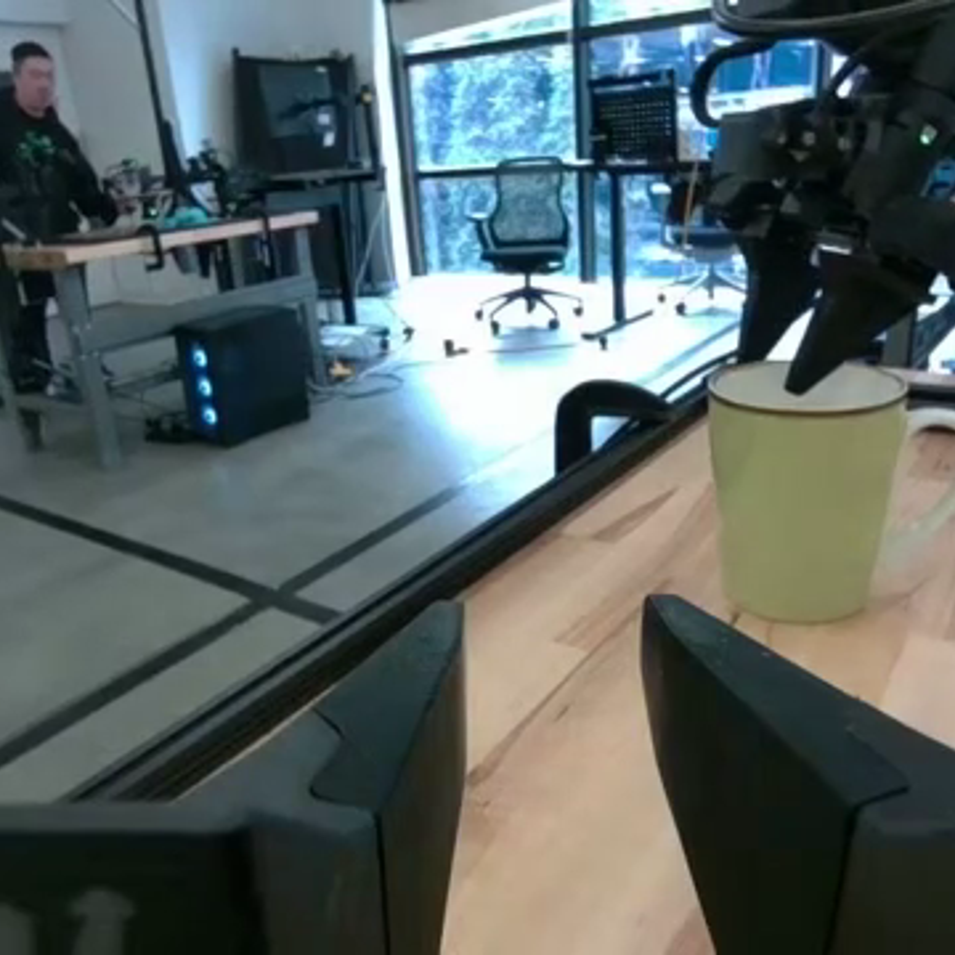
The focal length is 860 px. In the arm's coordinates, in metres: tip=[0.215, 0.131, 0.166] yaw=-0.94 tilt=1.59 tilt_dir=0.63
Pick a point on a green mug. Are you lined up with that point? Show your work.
Green mug: pixel (807, 449)
Going straight down, the gripper lands: below the picture
Gap right in the picture ≈ 0.141 m
Gap up in the picture ≈ 0.286 m
Picture right, in the arm's axes = (cos(yaw), sin(yaw)) = (cos(-0.94), sin(-0.94)) = (0.590, -0.808)
Picture up, in the arm's axes = (-sin(yaw), cos(yaw)) = (0.808, 0.590)
Move = gap right * picture right + gap up * picture up = 0.141 * (0.590, -0.808) + 0.286 * (0.808, 0.590) = (0.314, 0.055) m
New position = tip + move = (0.215, 0.131) + (0.314, 0.055) = (0.529, 0.186) m
Length of the move = sqrt(0.314^2 + 0.055^2) = 0.319 m
Lined up (within 0.02 m)? 0.319 >= 0.02, so no
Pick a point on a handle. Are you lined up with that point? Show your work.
Handle: pixel (913, 542)
Going straight down, the gripper lands: below the picture
Gap right in the picture ≈ 0.232 m
Gap up in the picture ≈ 0.355 m
Picture right, in the arm's axes = (cos(yaw), sin(yaw)) = (cos(-0.94), sin(-0.94)) = (0.590, -0.808)
Picture up, in the arm's axes = (-sin(yaw), cos(yaw)) = (0.808, 0.590)
Move = gap right * picture right + gap up * picture up = 0.232 * (0.590, -0.808) + 0.355 * (0.808, 0.590) = (0.424, 0.022) m
New position = tip + move = (0.215, 0.131) + (0.424, 0.022) = (0.639, 0.153) m
Length of the move = sqrt(0.424^2 + 0.022^2) = 0.425 m
Lined up (within 0.02 m)? 0.425 >= 0.02, so no
